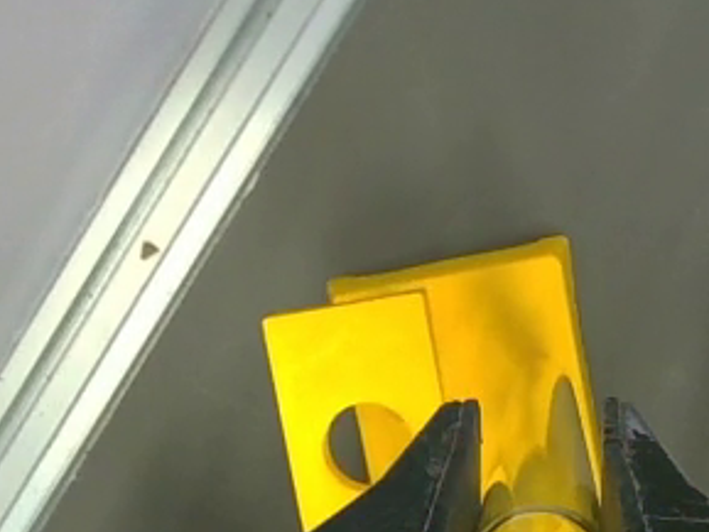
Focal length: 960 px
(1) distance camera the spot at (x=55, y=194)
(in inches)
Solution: About 14.1 in.
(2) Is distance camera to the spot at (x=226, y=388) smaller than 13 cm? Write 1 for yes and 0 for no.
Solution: 0
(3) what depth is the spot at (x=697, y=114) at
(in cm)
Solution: Somewhere near 30.0 cm.
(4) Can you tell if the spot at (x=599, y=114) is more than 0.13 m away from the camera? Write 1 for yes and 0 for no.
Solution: 1
